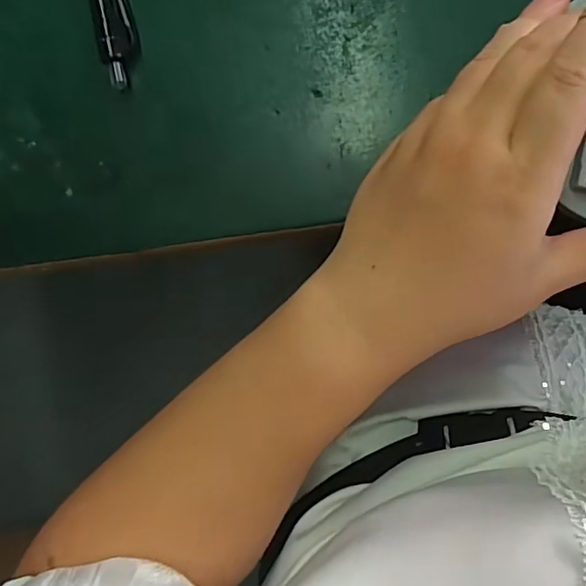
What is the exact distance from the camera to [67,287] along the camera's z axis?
1.07 meters

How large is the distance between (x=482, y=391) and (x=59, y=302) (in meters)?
0.94

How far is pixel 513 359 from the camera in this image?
0.960ft

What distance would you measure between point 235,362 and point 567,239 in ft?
0.50

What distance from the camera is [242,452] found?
9.42 inches

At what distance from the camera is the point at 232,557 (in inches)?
10.29

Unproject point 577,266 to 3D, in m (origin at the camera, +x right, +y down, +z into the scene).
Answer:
(0.117, -0.011, 0.200)

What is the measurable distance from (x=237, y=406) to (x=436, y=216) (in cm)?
12.2

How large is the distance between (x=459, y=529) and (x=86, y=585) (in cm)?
13.9

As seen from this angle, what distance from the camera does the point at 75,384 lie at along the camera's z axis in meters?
1.12

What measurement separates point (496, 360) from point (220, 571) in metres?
0.18

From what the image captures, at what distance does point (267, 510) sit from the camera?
0.26 metres

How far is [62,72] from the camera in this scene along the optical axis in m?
0.25

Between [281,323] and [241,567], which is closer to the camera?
[281,323]

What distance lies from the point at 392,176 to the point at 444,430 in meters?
0.15

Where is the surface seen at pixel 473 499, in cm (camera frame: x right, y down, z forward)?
(6.8, 7.5, 19.0)

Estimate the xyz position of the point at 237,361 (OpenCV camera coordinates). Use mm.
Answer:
(-22, 30, 246)

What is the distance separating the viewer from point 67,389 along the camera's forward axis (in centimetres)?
111.7

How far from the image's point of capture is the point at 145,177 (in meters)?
0.26
